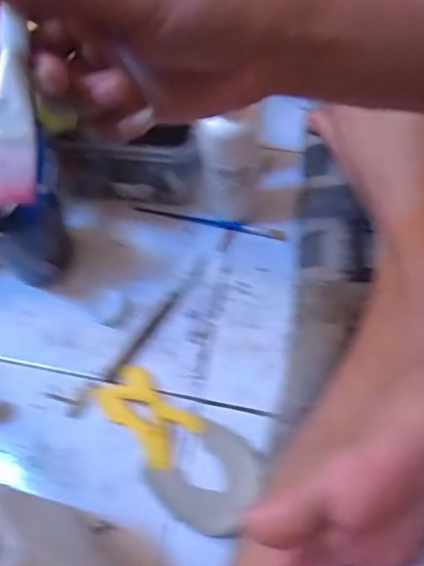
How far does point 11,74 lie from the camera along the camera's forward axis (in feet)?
0.588

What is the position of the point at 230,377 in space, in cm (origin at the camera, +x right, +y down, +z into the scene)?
(1.7, 8.5, 48.6)

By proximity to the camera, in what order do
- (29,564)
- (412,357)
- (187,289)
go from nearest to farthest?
(29,564) → (412,357) → (187,289)

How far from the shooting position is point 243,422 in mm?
466

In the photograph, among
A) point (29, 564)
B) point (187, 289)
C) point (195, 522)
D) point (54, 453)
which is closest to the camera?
point (29, 564)

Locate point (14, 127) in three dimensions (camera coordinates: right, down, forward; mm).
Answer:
(-66, -52, 174)

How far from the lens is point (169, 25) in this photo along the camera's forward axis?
210mm

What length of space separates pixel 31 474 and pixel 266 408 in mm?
210

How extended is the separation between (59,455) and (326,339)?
25.3 cm

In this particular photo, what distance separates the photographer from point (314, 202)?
529 millimetres

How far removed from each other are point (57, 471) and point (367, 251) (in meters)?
0.338

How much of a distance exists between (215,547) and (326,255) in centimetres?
26.3

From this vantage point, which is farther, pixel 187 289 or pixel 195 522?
pixel 187 289

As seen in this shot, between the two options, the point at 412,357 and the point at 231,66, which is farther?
the point at 412,357

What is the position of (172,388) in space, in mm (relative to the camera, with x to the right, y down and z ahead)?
(-35, 95, 484)

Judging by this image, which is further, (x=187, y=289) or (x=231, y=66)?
(x=187, y=289)

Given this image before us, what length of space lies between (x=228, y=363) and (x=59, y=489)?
7.09 inches

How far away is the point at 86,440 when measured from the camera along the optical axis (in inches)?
18.54

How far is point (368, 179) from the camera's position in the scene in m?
0.458

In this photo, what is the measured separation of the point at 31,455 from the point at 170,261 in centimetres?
22.0

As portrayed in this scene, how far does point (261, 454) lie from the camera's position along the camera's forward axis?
0.449 metres

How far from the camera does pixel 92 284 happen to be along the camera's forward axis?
0.533 metres

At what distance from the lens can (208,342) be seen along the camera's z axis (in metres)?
0.502
